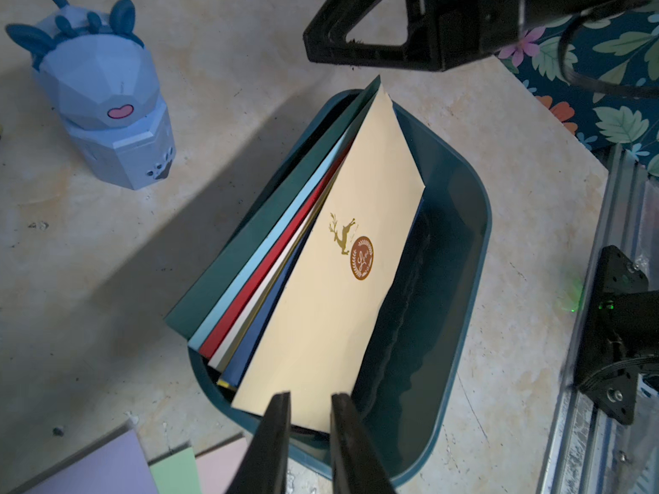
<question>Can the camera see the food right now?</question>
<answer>no</answer>
<question>What is the depth value of the point at column 115, row 175 (millimetres)? A rough figure will do.</question>
<answer>around 194 mm</answer>
<question>Which is nearest the camera out of the point at column 602, row 10 and the point at column 199, row 154?</question>
<answer>the point at column 602, row 10</answer>
<question>Locate the cream envelope and estimate the distance from the camera (millimetres).</question>
<answer>column 331, row 308, 180 mm</answer>
